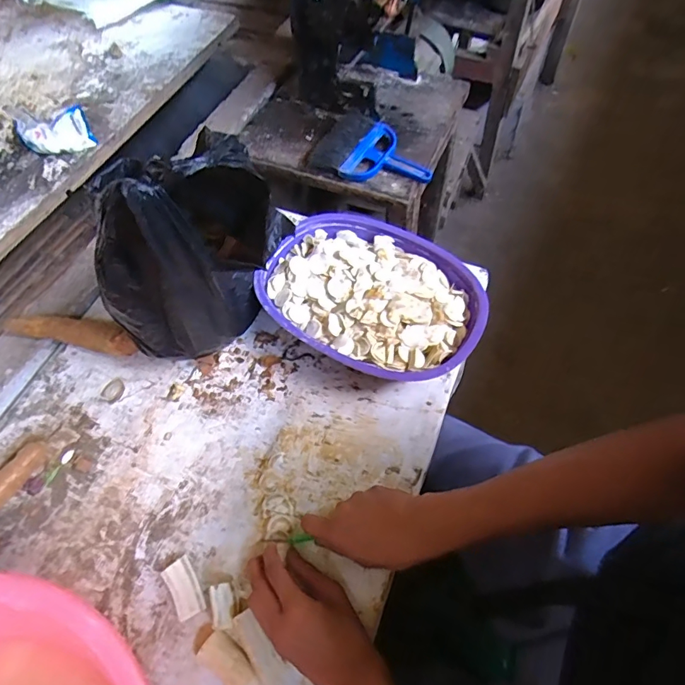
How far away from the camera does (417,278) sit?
1.942 feet

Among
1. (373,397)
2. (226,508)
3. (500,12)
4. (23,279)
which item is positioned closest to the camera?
(226,508)

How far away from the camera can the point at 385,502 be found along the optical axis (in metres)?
0.446

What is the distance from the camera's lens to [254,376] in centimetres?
61.3

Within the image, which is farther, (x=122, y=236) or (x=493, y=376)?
(x=493, y=376)

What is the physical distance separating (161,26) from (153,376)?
898 mm

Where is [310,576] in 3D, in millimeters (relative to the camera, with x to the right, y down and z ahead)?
(-33, 241, 462)

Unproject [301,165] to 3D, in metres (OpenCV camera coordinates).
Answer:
(-0.071, -0.311, 0.791)

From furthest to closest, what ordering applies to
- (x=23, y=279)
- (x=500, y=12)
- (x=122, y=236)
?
1. (x=23, y=279)
2. (x=500, y=12)
3. (x=122, y=236)

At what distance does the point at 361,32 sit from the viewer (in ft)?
2.227

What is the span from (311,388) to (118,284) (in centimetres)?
26.0

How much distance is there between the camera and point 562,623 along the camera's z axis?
15.90 inches

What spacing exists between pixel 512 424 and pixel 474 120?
2.738 ft

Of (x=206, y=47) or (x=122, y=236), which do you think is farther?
(x=206, y=47)

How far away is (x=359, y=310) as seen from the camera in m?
0.567

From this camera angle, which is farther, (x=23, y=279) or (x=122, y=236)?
(x=23, y=279)

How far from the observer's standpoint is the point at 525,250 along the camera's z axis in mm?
1629

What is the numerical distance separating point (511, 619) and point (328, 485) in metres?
0.233

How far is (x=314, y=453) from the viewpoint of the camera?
21.64 inches

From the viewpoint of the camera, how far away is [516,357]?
4.142ft

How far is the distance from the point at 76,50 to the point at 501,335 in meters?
1.265

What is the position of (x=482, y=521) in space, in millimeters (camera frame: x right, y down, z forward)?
(119, 152, 382)

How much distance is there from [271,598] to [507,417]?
94.0 cm
